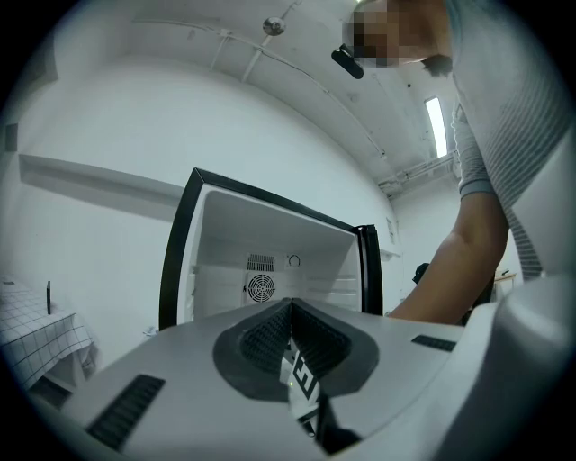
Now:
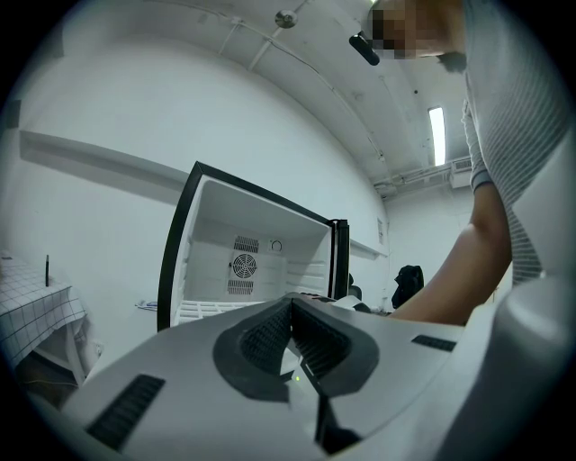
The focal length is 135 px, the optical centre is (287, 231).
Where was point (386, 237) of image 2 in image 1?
[397, 236]
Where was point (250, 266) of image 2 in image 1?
[268, 287]
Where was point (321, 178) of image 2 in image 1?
[327, 183]
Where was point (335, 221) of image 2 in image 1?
[360, 228]
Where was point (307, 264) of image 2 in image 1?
[333, 279]
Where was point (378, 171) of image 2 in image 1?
[381, 170]
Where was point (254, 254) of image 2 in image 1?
[270, 273]
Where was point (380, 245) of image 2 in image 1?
[392, 245]
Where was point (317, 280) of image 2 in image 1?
[347, 297]
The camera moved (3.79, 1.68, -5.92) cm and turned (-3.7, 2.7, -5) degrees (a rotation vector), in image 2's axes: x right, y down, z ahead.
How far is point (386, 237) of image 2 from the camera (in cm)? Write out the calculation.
In image 1: (397, 236)
Lens distortion: too large to triangulate
Depth ≈ 299.0 cm
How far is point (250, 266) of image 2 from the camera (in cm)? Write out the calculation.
In image 1: (268, 287)
Lens distortion: small
Corrected for the turn = (268, 287) rotated by (3.7, -2.7, 5) degrees = (258, 275)
Shift in y = 275 − 266 = 9 px, too small to triangulate
Depth ≈ 45.8 cm
